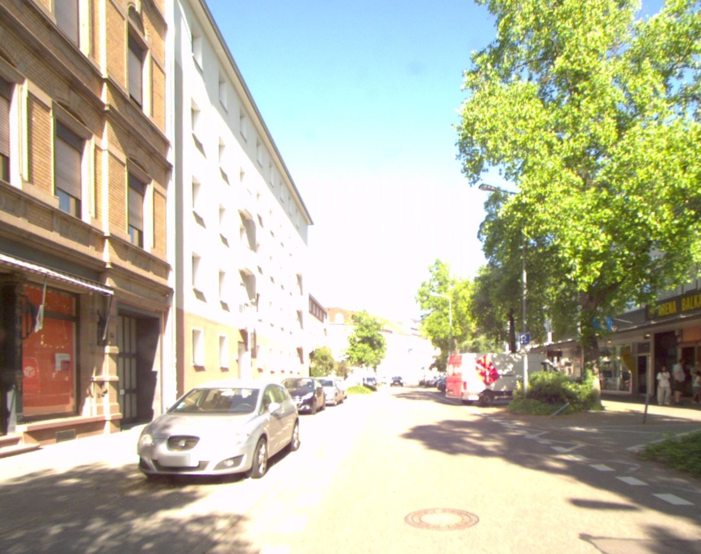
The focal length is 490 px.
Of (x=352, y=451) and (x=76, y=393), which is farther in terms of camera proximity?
(x=76, y=393)

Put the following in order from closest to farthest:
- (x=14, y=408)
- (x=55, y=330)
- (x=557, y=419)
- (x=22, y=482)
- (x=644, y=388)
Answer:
(x=22, y=482) < (x=14, y=408) < (x=55, y=330) < (x=557, y=419) < (x=644, y=388)

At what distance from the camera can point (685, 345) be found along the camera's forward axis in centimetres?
2158

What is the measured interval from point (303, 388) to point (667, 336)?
19.4 meters

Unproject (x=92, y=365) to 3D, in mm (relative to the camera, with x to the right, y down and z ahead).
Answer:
(-6334, 2264, 12577)

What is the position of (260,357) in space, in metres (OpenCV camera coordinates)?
(-4.92, 4.59, 27.75)

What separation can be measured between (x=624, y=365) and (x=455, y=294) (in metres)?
26.6

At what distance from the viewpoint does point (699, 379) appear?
18905 mm

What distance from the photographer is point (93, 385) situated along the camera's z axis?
1243 cm

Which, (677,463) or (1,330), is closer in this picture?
(677,463)

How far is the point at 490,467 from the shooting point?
26.0 feet

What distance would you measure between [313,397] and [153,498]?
40.0 feet

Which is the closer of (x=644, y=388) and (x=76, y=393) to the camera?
(x=76, y=393)

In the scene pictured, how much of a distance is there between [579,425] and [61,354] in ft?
46.0

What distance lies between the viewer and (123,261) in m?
14.2

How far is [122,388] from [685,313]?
20.7 metres

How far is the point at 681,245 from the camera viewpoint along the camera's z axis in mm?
13754

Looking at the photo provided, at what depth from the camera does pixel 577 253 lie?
15.1m

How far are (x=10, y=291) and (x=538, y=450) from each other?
36.7 ft

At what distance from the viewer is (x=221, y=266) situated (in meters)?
22.0

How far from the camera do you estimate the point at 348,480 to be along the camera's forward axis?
24.0 ft

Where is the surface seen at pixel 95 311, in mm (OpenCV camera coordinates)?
(-6292, 955, 12949)

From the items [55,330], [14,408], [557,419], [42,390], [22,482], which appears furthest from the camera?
[557,419]
